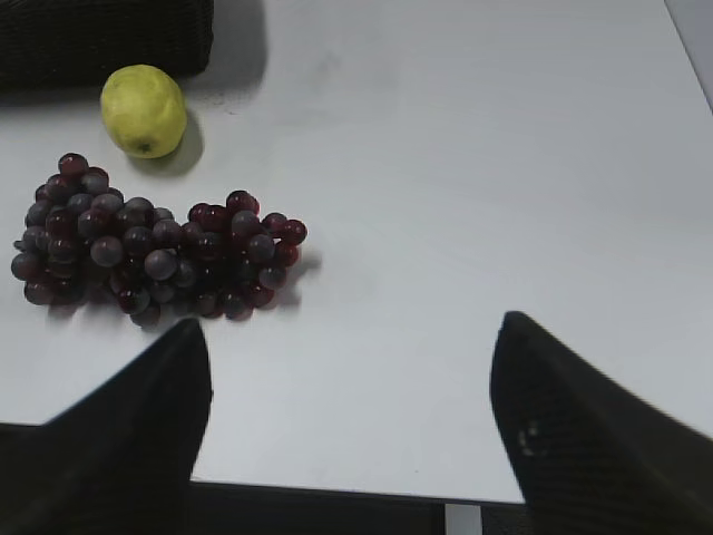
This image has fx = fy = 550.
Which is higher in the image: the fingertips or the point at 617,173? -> The point at 617,173.
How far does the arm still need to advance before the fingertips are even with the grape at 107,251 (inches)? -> 8.5 inches.
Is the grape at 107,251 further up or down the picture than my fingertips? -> Up.
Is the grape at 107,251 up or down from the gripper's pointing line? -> Down.
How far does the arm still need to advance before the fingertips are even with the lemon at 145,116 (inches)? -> 12.7 inches.
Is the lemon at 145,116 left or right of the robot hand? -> Left.
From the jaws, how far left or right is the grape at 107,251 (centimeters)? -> Left: 14.9 centimeters.
